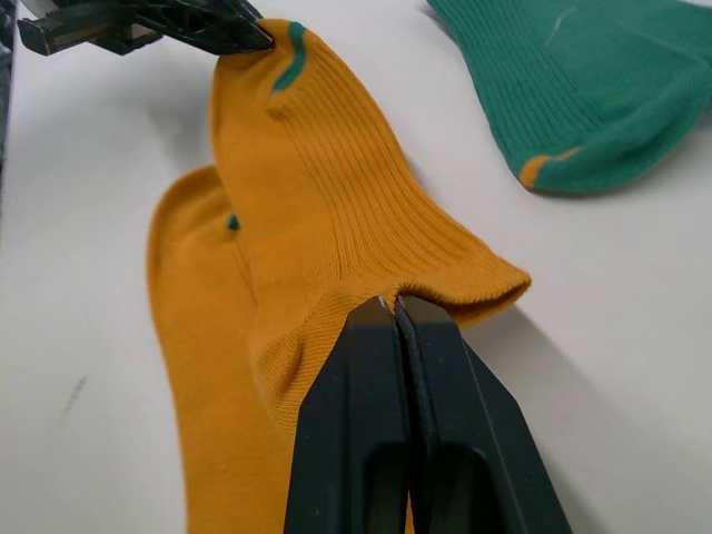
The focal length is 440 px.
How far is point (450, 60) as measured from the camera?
24.1 centimetres

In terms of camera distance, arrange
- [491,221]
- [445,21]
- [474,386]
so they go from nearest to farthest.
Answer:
1. [474,386]
2. [491,221]
3. [445,21]

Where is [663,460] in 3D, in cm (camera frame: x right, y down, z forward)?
(8.6, 5.4, 12.0)

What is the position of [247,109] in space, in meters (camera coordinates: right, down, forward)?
(-0.054, -0.079, 0.219)

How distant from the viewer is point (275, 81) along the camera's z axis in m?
0.215

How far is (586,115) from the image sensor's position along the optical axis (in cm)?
18.2

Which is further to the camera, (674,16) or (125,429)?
(674,16)

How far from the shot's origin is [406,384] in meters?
0.068

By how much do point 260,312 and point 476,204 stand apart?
3.87 inches

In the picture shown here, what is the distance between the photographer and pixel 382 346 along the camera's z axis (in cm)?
7.1

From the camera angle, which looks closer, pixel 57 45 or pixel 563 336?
pixel 563 336

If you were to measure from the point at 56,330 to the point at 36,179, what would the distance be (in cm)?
13.2

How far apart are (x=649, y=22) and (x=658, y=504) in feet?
0.669

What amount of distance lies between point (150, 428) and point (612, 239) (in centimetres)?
18.4

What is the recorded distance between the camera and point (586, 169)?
16.8 cm

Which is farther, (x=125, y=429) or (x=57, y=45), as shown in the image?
(x=57, y=45)

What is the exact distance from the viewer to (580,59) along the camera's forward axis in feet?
0.648

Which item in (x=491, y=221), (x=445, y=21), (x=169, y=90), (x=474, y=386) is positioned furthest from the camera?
(x=169, y=90)

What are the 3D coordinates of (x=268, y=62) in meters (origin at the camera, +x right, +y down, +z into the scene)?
(-0.044, -0.102, 0.218)

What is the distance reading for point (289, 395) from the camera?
5.17 inches

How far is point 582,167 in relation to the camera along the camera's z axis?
0.168m

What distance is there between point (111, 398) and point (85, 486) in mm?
32

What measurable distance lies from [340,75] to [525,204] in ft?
0.328
